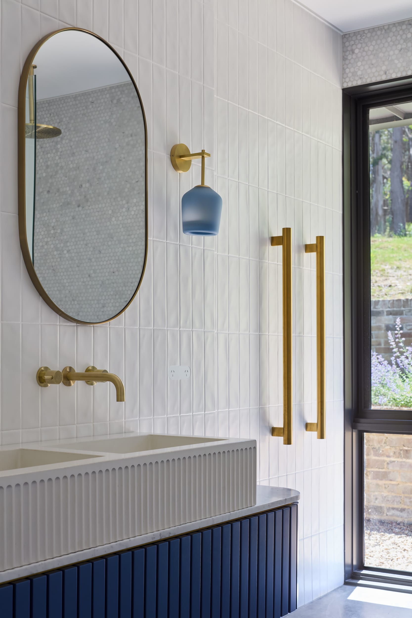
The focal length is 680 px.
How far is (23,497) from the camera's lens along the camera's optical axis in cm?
114

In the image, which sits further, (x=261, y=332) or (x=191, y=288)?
(x=261, y=332)

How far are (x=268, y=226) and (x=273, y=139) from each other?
0.36m

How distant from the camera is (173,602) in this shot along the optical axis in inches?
55.4

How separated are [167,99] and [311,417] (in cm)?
149

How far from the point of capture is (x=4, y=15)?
5.24 ft

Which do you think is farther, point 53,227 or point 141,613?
point 53,227

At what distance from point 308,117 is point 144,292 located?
1.42m

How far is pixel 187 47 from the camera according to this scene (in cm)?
221

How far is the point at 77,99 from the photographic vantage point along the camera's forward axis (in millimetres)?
1809

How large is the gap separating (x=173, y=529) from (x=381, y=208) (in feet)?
7.55

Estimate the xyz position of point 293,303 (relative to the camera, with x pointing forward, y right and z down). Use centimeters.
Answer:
(283, 36, -2)

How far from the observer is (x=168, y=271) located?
6.88 feet

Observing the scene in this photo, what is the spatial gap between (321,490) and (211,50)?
1864 millimetres

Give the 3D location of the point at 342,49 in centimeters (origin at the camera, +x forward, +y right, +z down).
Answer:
(329, 66, -125)

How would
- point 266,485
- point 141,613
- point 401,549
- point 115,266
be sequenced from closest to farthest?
point 141,613 → point 115,266 → point 266,485 → point 401,549

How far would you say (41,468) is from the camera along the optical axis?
1198 millimetres

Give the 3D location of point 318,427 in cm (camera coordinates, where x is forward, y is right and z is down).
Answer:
(282, 46, 49)

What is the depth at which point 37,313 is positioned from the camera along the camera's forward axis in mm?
1660

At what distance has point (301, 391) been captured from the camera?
2857 millimetres

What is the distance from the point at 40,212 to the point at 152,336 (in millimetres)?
530

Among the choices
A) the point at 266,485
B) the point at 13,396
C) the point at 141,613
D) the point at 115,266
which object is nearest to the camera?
the point at 141,613

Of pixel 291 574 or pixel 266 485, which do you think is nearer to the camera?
pixel 291 574
